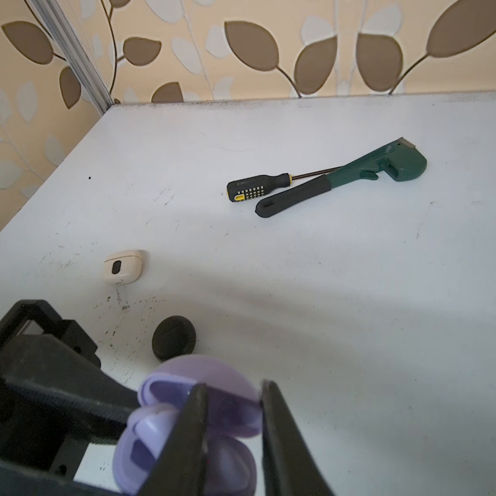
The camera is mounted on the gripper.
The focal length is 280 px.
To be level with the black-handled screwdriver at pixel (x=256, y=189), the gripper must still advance 320 mm.
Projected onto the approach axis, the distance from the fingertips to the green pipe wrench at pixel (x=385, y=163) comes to 314 mm.
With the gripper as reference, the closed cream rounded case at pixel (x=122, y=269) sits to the left.
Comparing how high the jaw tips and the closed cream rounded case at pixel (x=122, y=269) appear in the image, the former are lower.
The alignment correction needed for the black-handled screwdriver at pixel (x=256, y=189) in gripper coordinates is 37 mm right and 29 mm down.
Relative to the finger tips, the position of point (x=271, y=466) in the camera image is lower.
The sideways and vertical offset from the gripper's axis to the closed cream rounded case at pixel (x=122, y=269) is 141 mm left and 110 mm down.
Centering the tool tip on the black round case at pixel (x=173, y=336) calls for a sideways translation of 61 mm left.
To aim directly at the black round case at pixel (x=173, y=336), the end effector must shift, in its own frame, down.
